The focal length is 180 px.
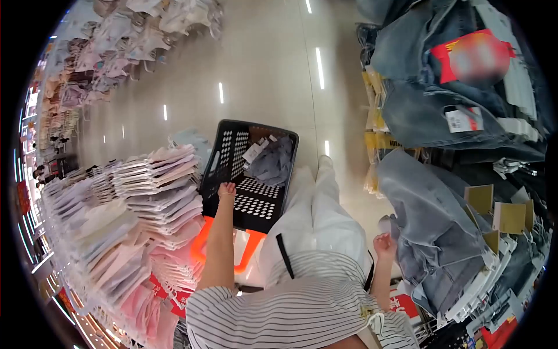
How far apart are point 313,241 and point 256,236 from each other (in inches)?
11.00

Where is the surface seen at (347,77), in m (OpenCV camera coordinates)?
(0.415, -0.679, 1.027)

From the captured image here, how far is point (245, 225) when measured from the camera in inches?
28.47

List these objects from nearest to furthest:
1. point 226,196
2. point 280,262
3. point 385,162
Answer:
point 280,262, point 226,196, point 385,162

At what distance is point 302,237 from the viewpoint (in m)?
0.530

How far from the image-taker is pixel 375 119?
983mm

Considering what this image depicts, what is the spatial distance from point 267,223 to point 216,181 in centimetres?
33.1

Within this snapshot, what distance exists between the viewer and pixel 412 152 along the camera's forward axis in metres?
0.974

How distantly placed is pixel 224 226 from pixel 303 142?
894mm

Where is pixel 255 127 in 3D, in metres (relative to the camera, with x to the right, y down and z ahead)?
(-0.198, -0.312, 1.079)

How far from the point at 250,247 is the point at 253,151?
2.163 ft

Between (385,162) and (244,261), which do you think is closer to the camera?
(244,261)

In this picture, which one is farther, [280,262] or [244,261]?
[244,261]

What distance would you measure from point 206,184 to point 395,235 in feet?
2.666

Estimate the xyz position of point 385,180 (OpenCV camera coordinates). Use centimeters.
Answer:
(41.1, 1.5, 66.7)

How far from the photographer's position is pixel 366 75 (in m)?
0.949

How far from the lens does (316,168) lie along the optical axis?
126.6cm

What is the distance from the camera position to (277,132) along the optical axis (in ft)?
3.490

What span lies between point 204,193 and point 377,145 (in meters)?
1.029

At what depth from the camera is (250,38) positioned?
1.007 metres

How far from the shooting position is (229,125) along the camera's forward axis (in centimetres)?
84.5

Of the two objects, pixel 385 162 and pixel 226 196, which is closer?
pixel 226 196

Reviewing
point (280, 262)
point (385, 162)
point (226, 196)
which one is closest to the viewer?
point (280, 262)
